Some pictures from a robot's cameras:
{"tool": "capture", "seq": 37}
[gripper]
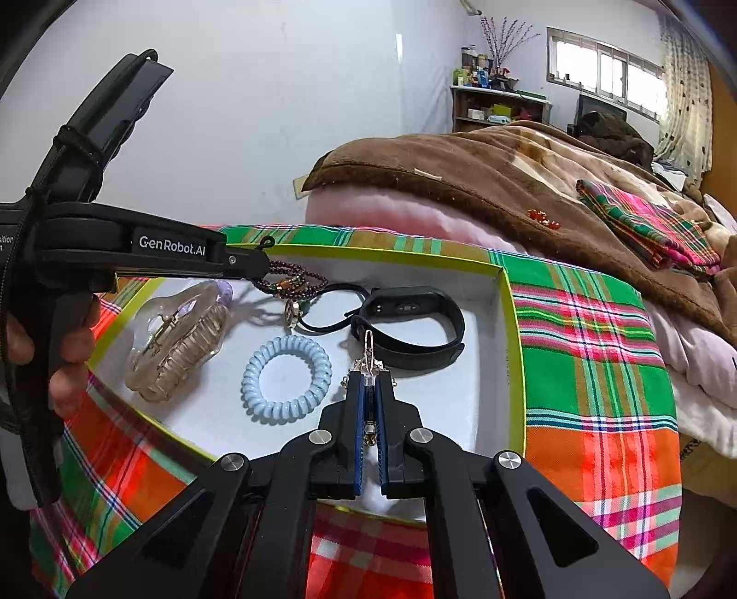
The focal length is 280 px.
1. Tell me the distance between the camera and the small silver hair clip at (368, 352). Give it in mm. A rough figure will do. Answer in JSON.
{"value_mm": 149}
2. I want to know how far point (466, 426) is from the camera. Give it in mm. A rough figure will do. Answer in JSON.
{"value_mm": 129}
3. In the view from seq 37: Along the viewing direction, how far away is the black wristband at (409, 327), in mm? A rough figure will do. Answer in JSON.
{"value_mm": 179}
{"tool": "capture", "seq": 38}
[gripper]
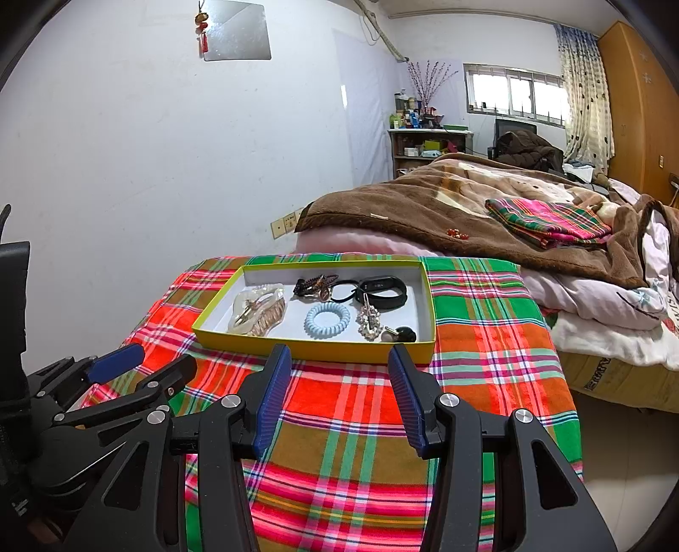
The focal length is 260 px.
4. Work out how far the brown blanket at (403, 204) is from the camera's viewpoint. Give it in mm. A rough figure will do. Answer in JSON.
{"value_mm": 605}
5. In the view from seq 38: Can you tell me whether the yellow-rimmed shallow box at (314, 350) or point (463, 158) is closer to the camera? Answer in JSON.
{"value": "yellow-rimmed shallow box at (314, 350)"}
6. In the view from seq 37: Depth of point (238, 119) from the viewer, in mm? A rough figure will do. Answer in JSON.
{"value_mm": 732}
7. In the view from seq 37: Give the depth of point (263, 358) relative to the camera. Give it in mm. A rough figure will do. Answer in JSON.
{"value_mm": 164}
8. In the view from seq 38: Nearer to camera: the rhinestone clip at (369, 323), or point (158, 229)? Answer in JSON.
{"value": "rhinestone clip at (369, 323)"}
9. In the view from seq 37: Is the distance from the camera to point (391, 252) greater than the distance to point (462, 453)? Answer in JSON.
{"value": true}
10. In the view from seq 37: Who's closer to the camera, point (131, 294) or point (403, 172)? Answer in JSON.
{"value": "point (131, 294)"}
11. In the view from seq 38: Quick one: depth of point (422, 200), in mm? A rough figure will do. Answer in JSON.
{"value_mm": 649}
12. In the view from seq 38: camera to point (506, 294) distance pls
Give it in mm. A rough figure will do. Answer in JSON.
{"value_mm": 309}
